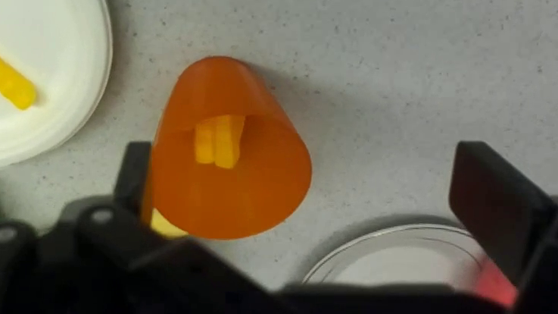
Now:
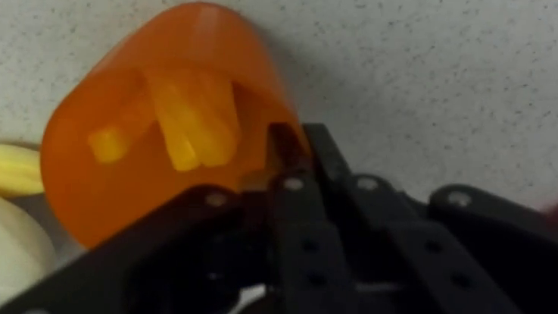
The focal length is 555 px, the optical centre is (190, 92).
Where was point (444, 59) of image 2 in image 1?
[447, 122]
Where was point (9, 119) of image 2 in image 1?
hidden
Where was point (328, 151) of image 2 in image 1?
on the gripper
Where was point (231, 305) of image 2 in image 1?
on the gripper
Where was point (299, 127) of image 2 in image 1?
on the gripper
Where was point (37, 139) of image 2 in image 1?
hidden
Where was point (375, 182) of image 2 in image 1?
on the gripper
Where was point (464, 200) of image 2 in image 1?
on the gripper
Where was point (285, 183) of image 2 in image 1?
on the gripper
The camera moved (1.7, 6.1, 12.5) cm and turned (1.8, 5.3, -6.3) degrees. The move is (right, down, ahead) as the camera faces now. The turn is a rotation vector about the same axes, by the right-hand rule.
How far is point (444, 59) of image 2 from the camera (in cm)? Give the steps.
Match in image 1: (447, 122)
Lens distortion: small
Without the rotation = (447, 122) rotated by (-1.8, -5.3, 6.3) degrees = (382, 162)
Disparity in y = 162 - 59 = 103 px
Pixels from centre = 162 - 92 = 70 px
Depth = (focal length × move down - pixels from centre × move ahead) / disparity = (555 × 6.1 - 70 × 12.5) / 103 = (3385.5 - 875) / 103 = 2510.5 / 103 = 24.4 cm
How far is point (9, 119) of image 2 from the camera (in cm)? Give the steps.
Match in image 1: hidden, so can't triangulate
Estimated depth ≈ 24.0 cm
